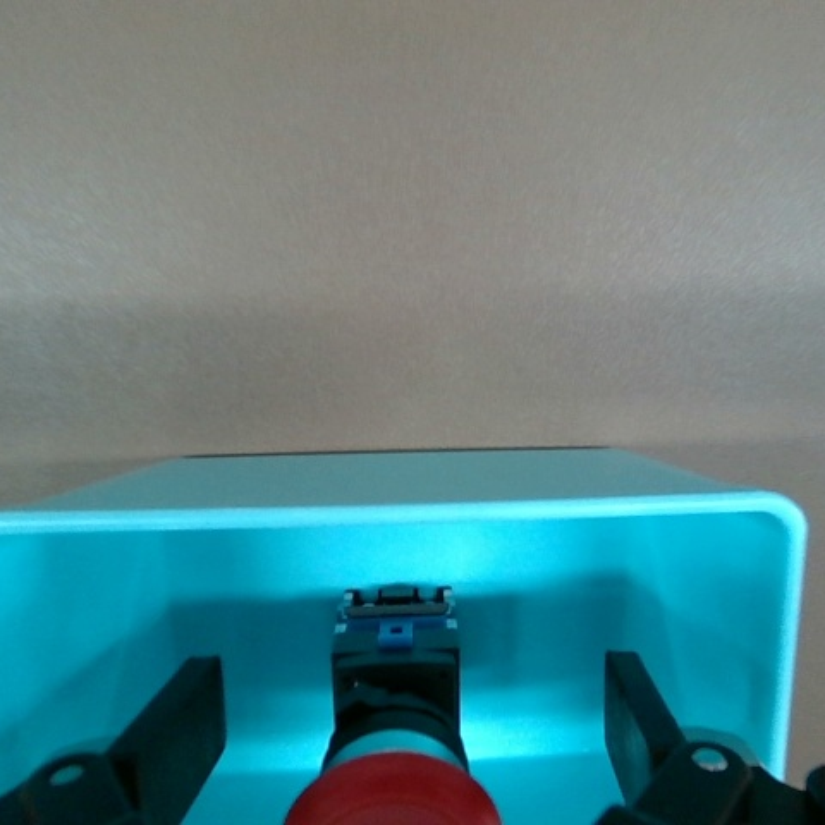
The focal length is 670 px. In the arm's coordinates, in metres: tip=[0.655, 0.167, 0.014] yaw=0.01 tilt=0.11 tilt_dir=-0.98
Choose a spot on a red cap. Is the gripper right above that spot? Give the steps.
Red cap: at (378, 789)
Going straight down, the gripper lands at: (417, 628)
Offset right in the picture ≈ -0.006 m
Offset up in the picture ≈ 0.013 m (as if seen from straight overhead; perspective puts the point's pixel below the landing spot)
Picture right, in the arm's axes = (cos(yaw), sin(yaw)) = (cos(0.01), sin(0.01)) = (1.000, 0.010)
Picture up, in the arm's axes = (-sin(yaw), cos(yaw)) = (-0.010, 1.000)
Move = offset right · picture right + offset up · picture up = -0.006 · (1.000, 0.010) + 0.013 · (-0.010, 1.000) = (-0.006, 0.013) m
New position = tip + move = (0.655, 0.167) + (-0.006, 0.013) = (0.649, 0.180) m
Distance to move = √((-0.006)² + 0.013²) = 0.014 m
Lined up (within 0.02 m)? 0.014 < 0.02, so yes
